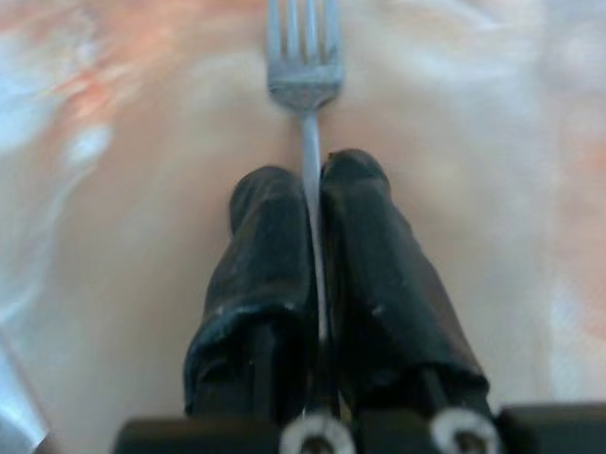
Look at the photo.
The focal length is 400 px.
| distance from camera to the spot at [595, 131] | 4.2 inches |
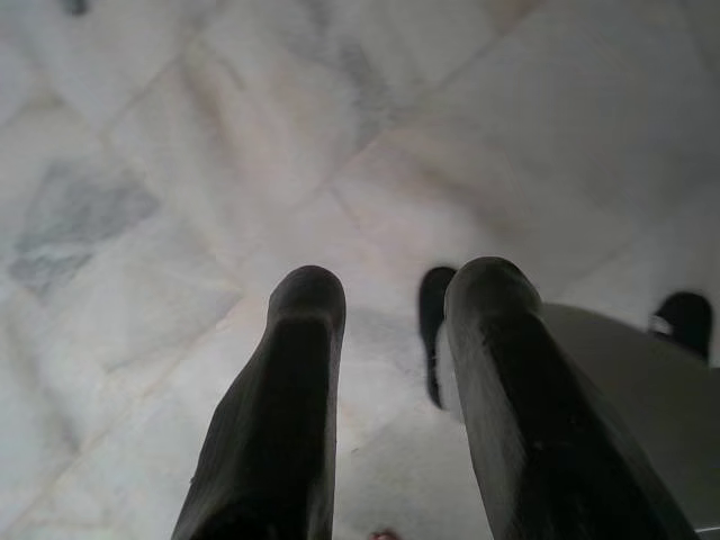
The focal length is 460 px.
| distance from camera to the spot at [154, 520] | 26.1 inches |
